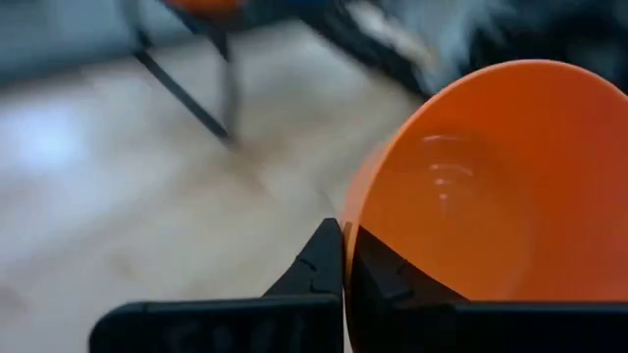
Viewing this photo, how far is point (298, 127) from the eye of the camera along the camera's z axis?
16.04 inches

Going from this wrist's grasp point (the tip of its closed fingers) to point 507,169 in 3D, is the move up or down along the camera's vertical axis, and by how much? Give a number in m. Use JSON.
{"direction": "up", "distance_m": 0.024}

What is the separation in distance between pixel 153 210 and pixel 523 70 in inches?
11.90

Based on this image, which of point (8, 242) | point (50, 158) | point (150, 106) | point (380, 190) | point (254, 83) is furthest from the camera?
point (254, 83)

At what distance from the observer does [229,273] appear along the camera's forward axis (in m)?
0.280

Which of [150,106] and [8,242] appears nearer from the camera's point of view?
[8,242]

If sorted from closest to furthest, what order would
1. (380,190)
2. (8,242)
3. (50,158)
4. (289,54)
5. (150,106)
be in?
(380,190), (8,242), (50,158), (150,106), (289,54)

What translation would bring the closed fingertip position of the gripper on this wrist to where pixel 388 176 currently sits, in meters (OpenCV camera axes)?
(0.018, -0.020, 0.016)

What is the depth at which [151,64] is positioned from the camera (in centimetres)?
41.1

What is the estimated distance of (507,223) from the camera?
0.459 feet

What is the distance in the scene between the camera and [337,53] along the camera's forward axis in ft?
1.732

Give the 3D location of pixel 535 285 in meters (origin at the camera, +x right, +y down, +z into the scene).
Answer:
(0.095, 0.046, 0.137)

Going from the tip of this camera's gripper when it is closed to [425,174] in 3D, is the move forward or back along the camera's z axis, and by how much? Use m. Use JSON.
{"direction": "forward", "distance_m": 0.021}

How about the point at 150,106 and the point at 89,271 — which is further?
the point at 150,106

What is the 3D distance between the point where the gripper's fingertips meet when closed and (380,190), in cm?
2.6

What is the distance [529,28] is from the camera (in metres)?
0.439

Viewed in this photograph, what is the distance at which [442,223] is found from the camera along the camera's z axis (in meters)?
0.134

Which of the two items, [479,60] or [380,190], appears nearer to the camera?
[380,190]

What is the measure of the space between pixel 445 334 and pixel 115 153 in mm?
366

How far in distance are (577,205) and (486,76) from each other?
0.244 feet

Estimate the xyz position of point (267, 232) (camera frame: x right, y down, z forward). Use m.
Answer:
(-0.048, 0.052, 0.312)

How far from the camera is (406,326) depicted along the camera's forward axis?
0.052 metres

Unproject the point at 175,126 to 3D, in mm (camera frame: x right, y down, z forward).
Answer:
(-162, -60, 363)

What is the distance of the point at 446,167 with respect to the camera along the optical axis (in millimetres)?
133

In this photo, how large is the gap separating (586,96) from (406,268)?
0.101m

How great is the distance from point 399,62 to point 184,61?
0.336m

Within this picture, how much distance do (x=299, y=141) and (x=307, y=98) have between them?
8.3 cm
